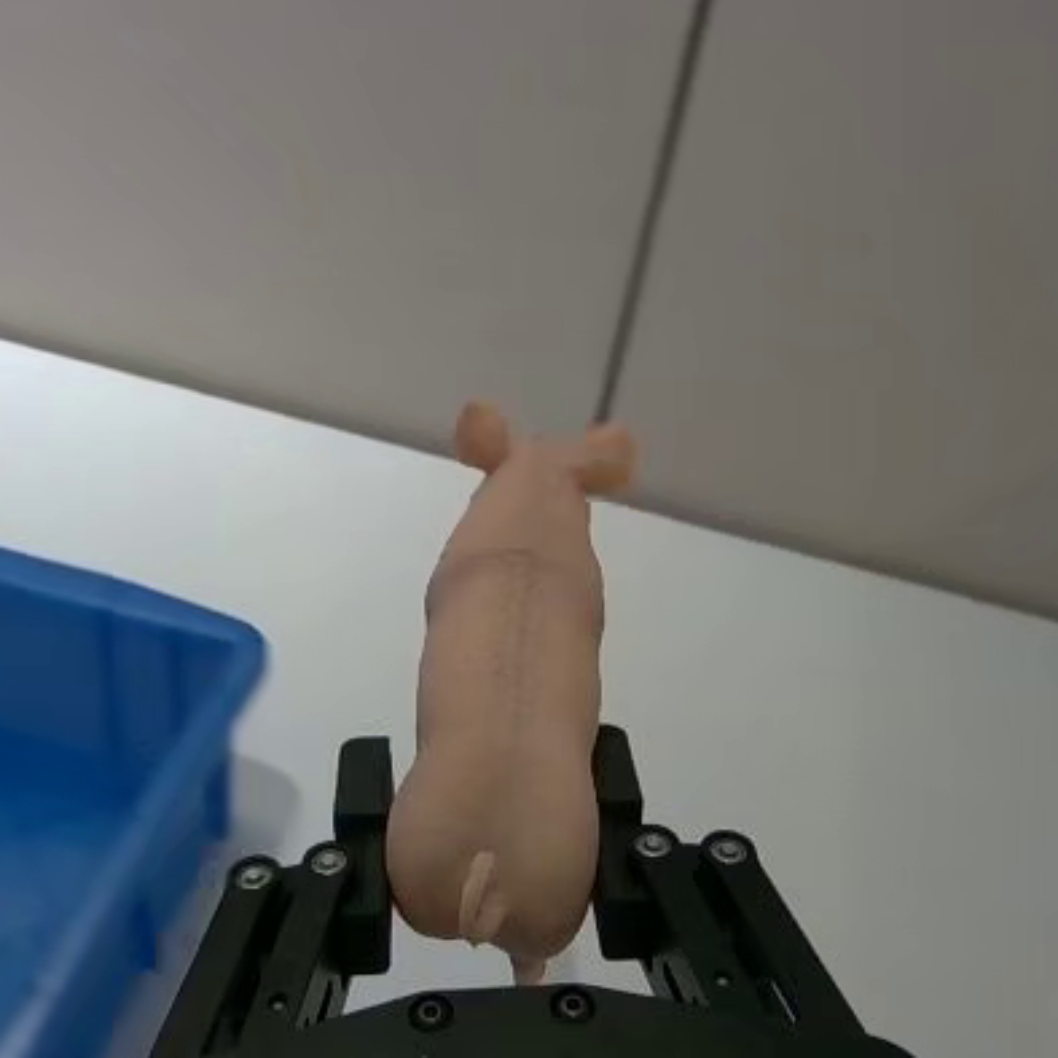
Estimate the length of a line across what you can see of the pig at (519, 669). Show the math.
True span ≈ 8.2 cm
Edge pixels: (477, 943), (555, 441)
Span in pixels = √((555 − 477)² + (943 − 441)²) = 508 px
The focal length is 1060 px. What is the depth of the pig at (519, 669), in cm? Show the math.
Distance = focal length × true span ÷ span in pixels = 1060 × 8.2 ÷ 508 = 17.1 cm
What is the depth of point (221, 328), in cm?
53.4
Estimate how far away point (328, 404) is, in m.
0.542
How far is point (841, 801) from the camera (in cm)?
38.6
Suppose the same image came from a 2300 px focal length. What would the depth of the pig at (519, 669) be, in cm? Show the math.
Distance = focal length × true span ÷ span in pixels = 2300 × 8.2 ÷ 508 = 37.1 cm
